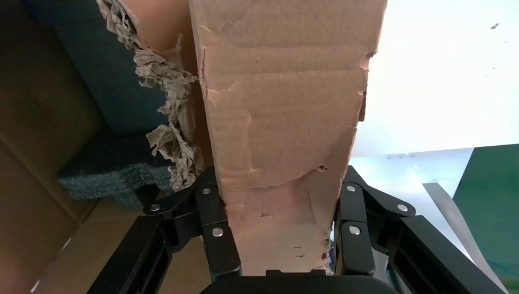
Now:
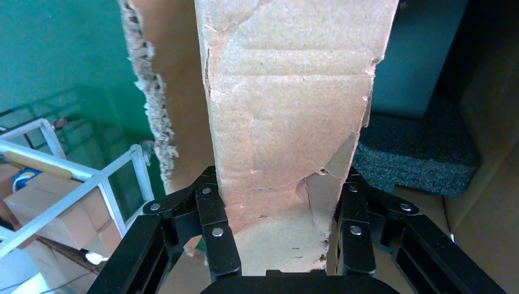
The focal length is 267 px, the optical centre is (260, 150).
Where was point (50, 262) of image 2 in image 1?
out of view
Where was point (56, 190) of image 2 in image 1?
out of view
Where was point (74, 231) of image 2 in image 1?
out of view
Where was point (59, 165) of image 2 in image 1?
out of view
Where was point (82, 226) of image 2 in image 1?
out of view
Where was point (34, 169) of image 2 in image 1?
out of view
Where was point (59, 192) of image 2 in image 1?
out of view
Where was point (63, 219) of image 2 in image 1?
out of view
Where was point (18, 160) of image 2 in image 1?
out of view
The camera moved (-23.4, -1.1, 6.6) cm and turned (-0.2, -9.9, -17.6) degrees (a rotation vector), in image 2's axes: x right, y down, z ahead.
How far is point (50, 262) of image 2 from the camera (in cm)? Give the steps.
In image 1: out of view, so can't triangulate
Estimated depth ≈ 155.7 cm
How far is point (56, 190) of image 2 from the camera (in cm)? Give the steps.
In image 1: out of view, so can't triangulate
Estimated depth ≈ 113.3 cm
